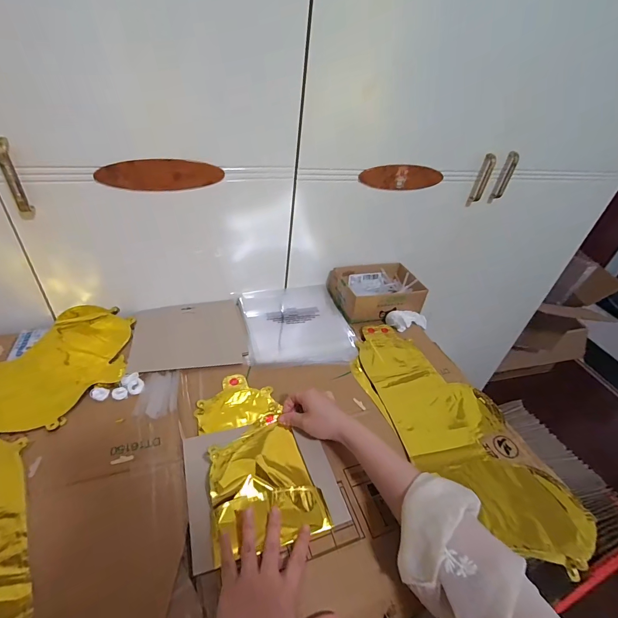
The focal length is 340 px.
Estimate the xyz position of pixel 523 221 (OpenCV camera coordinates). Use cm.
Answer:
(67.9, -27.7, 109.9)

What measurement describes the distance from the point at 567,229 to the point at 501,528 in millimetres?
921

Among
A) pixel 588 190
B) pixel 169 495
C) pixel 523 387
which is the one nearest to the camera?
pixel 169 495

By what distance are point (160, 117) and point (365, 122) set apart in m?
0.379

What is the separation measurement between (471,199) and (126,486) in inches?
34.42

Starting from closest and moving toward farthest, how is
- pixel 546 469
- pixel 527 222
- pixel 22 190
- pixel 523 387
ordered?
pixel 22 190, pixel 546 469, pixel 527 222, pixel 523 387

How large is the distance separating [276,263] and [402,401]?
1.269 ft

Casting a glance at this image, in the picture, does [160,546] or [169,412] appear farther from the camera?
[169,412]

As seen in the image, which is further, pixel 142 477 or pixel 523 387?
pixel 523 387

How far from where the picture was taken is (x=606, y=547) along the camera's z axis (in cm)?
78.5

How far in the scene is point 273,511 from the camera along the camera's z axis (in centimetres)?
42.7

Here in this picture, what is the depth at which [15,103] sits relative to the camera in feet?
1.787

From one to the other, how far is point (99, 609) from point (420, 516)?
1.132 feet

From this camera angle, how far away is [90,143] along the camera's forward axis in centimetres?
62.8

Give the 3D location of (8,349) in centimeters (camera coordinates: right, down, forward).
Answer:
(-51.9, 7.0, 58.0)

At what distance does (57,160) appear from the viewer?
0.606 metres

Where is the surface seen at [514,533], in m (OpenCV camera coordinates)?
(0.276, 0.301, 0.463)

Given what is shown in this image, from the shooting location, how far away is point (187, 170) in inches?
22.00

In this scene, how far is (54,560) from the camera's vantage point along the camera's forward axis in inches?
14.24

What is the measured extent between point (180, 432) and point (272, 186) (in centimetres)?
46.0

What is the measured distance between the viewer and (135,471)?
44.8 cm

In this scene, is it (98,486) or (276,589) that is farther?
(98,486)

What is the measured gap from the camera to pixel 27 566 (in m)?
0.357
